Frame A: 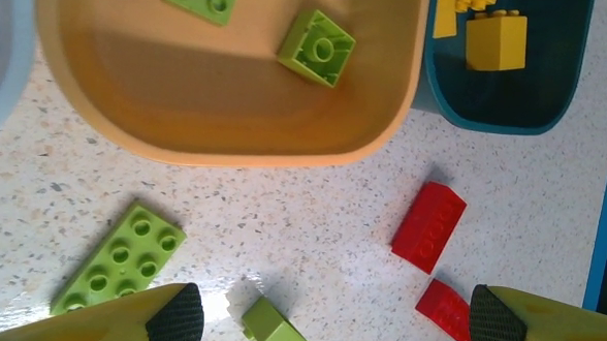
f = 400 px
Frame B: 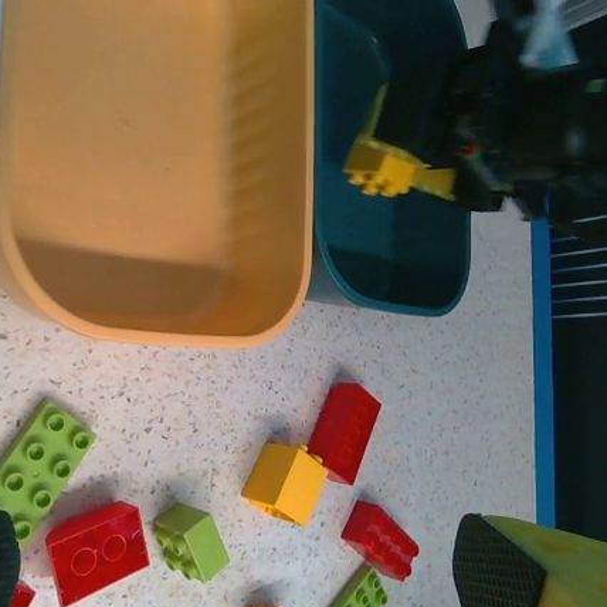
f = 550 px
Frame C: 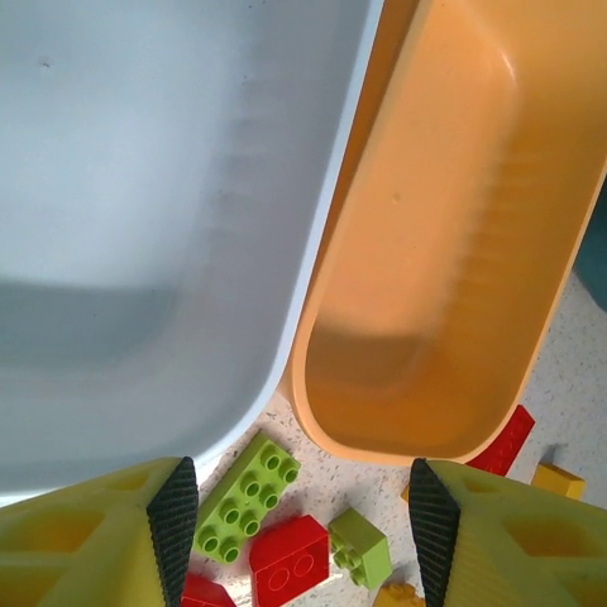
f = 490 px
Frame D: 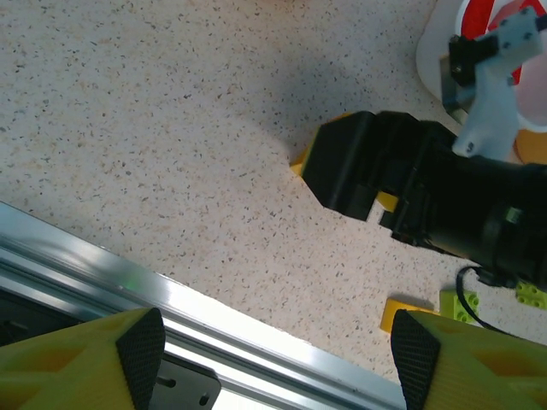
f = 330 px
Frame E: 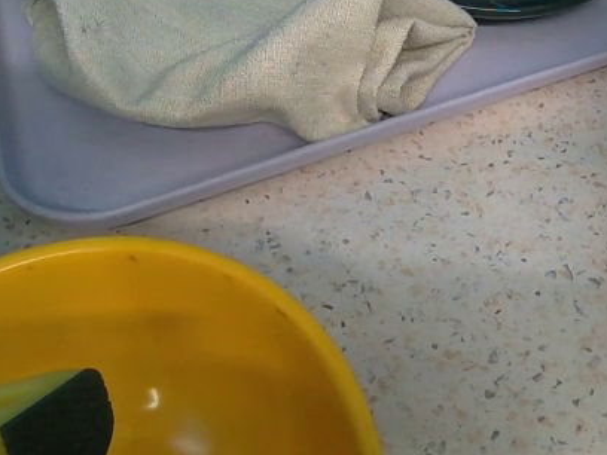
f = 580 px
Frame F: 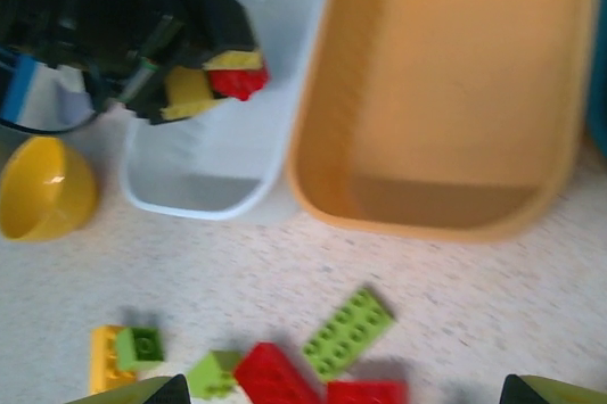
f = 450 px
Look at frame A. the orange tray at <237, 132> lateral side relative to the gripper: Left
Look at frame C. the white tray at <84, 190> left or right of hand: Left
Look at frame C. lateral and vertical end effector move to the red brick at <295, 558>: Left 0.004 metres; down 0.167 metres
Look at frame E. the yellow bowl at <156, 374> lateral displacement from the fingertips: Left 0.057 metres
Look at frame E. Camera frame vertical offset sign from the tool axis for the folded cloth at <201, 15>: Up
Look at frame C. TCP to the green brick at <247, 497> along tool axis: 0.107 metres
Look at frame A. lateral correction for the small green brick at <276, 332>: Left
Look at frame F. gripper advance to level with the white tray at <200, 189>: 0.310 metres
